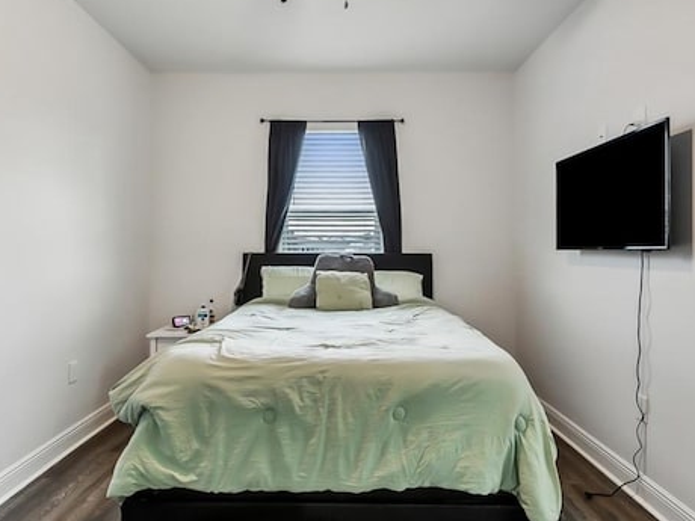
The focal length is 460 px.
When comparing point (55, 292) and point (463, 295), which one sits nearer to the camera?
point (55, 292)

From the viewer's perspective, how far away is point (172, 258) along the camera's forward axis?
12.7ft

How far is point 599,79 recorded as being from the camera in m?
2.55

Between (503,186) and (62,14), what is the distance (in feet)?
10.8

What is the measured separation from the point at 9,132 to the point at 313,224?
2.20 meters

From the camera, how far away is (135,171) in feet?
11.7

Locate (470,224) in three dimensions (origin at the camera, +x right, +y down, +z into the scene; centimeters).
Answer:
(103, -31, 387)

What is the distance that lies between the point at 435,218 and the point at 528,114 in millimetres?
1057

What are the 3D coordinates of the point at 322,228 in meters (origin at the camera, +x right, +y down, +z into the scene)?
(-0.21, -0.27, 3.92)

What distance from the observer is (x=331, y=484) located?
1.60m

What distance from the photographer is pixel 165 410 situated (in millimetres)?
1606

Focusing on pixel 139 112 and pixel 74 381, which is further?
pixel 139 112

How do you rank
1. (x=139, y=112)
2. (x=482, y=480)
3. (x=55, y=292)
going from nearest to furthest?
(x=482, y=480)
(x=55, y=292)
(x=139, y=112)

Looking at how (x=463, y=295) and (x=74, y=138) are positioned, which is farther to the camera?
(x=463, y=295)

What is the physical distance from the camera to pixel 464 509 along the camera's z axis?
1.59 metres

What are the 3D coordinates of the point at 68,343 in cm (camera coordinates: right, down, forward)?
(-165, 49, 273)

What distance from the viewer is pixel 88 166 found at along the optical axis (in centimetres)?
291

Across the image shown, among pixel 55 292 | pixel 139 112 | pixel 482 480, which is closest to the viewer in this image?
pixel 482 480

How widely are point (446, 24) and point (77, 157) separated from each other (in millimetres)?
2467

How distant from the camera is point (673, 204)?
202 centimetres

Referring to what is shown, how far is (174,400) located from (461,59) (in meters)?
3.18

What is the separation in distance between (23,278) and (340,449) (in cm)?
186

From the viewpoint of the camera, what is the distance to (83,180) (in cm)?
287
